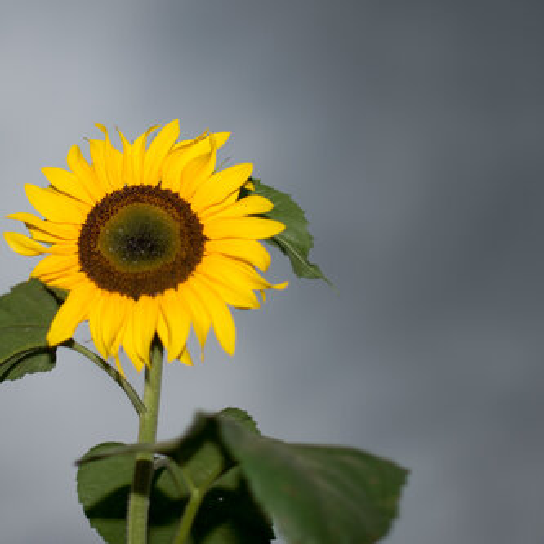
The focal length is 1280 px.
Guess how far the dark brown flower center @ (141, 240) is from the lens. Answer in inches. I'd say 29.3 inches.
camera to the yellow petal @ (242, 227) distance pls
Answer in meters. Roughly 0.747 meters.
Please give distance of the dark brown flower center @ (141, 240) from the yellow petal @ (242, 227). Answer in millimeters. approx 59 millimeters
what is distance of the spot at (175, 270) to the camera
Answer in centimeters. Estimated at 75.0 centimeters.
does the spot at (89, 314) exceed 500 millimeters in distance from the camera yep
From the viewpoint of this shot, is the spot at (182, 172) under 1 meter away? yep
